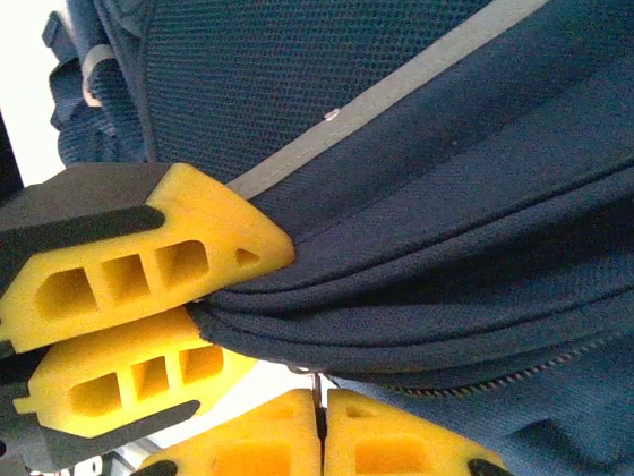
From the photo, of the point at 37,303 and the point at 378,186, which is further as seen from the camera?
the point at 378,186

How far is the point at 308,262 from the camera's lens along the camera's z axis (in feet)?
0.342

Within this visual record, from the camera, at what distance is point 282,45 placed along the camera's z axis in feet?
0.434

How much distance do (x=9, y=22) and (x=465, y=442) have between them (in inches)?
19.12

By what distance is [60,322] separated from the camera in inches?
3.42

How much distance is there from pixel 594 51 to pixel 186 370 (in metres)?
0.120

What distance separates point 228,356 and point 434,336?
0.178 feet

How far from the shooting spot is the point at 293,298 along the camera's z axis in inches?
3.83

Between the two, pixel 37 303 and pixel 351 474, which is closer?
pixel 351 474

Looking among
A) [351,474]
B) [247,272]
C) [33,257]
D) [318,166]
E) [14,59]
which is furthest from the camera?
[14,59]

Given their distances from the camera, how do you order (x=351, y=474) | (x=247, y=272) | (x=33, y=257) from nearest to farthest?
(x=351, y=474), (x=33, y=257), (x=247, y=272)

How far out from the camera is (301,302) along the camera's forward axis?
0.318ft

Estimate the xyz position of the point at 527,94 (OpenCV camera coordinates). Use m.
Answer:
(0.049, -0.033, 0.103)

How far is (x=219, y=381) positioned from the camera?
112 millimetres

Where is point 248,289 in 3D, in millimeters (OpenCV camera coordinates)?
(-16, 12, 101)

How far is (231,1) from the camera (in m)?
0.142

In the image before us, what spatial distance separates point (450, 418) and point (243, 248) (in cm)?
6.1

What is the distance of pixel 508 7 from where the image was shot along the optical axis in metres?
0.102

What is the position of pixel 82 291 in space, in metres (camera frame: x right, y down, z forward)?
(-0.049, 0.011, 0.092)

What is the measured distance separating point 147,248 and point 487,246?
0.068 metres

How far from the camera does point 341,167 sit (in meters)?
0.121

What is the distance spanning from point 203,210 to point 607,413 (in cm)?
10.4

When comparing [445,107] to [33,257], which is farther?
[445,107]
